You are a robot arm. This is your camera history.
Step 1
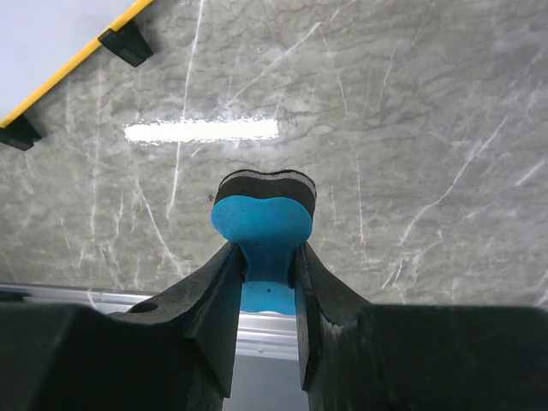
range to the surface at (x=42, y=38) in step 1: 0.230 m
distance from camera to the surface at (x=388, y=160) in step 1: 0.272 m
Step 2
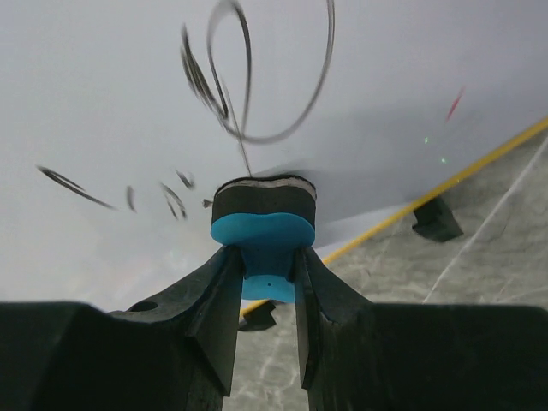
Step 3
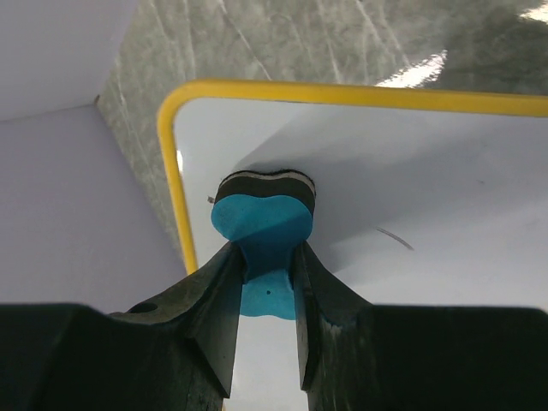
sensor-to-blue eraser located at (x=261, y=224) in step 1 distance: 0.120 m
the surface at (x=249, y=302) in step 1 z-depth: 0.153 m
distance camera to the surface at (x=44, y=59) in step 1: 0.244 m
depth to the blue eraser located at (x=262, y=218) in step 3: 0.125 m
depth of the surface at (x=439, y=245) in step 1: 0.302 m
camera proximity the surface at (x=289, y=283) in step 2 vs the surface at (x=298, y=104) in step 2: the surface at (x=298, y=104) in step 2
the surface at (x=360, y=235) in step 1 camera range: 0.311 m
